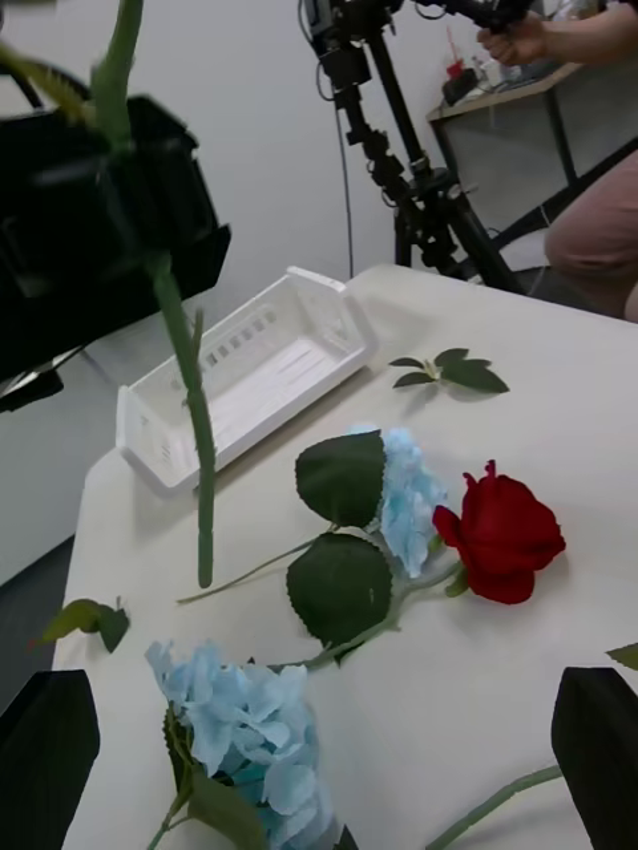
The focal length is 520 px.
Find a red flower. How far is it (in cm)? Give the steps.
Pixel: (503, 534)
Endpoints: (462, 577), (531, 493)
Apparent size = √((531 − 462)² + (577 − 493)²) = 109 px
Physical size ≈ 7.7 cm
Distance = focal length × physical size / apparent size = 520 × 7.7 / 109 = 36.7 cm
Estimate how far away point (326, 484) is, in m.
0.449
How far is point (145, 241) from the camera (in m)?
0.170
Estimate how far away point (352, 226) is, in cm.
243.9
